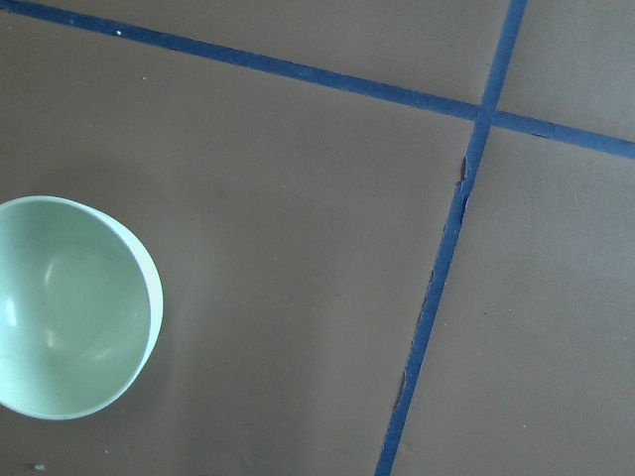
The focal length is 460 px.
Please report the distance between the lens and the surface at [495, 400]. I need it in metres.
0.306 m
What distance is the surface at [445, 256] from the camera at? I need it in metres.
0.302 m
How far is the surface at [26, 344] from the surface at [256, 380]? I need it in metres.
0.155 m
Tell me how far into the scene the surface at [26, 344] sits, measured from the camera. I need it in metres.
0.306 m
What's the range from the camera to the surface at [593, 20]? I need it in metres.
0.283 m
